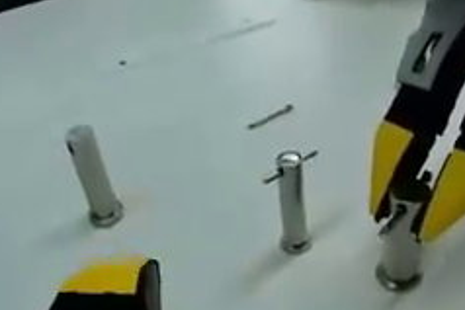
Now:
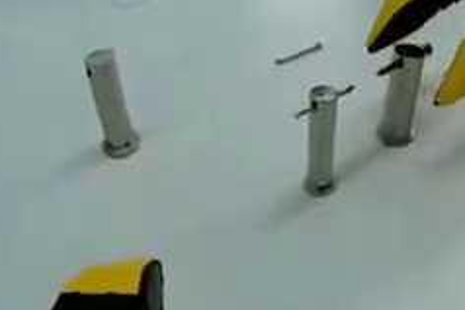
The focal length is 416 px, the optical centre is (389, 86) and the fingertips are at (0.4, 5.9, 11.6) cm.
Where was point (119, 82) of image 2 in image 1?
[100, 156]
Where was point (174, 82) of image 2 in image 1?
[152, 152]
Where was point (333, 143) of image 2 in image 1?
[302, 206]
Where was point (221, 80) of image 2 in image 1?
[196, 148]
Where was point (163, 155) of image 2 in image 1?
[146, 220]
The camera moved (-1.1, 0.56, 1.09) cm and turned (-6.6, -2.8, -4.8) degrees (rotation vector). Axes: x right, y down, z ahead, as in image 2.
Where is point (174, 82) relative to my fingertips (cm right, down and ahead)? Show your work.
In image 1: (152, 152)
Lens distortion: too large to triangulate
Estimated depth ≈ 29.3 cm
Right of the camera ≈ -16.7 cm
Down from the camera ≈ -0.3 cm
Offset = (right, down, depth) − fingertips = (-16.7, -0.3, 29.3) − (0.4, 5.9, 11.6) = (-17.1, -6.2, 17.7) cm
Would the fingertips close on that exact spot? no
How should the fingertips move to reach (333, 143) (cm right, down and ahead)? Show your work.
In image 1: (302, 206)
Lens distortion: too large to triangulate
Estimated depth ≈ 21.2 cm
Right of the camera = (x − centre x) × depth ÷ focal length = (333 − 389) × 21.2 ÷ 416 = -2.9 cm
Down from the camera = (y − centre y) × depth ÷ focal length = (143 − 86) × 21.2 ÷ 416 = 2.9 cm
Offset = (right, down, depth) − fingertips = (-2.9, 2.9, 21.2) − (0.4, 5.9, 11.6) = (-3.3, -3.0, 9.6) cm
Would the fingertips close on that exact spot? no
